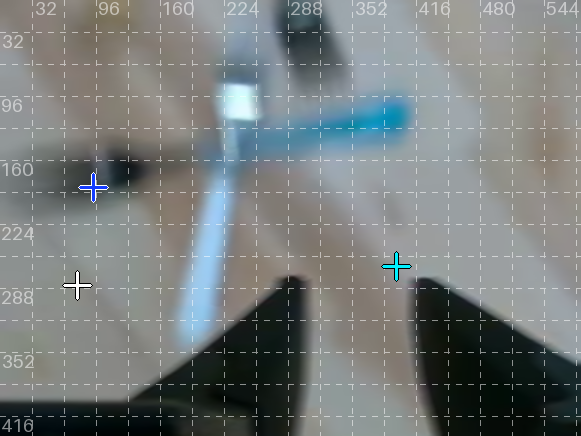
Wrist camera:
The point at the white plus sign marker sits 0.272m from the camera.
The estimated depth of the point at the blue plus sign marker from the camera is 0.271m.
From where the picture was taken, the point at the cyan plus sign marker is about 0.277m away.
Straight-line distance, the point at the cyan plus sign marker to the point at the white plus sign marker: 0.167m.
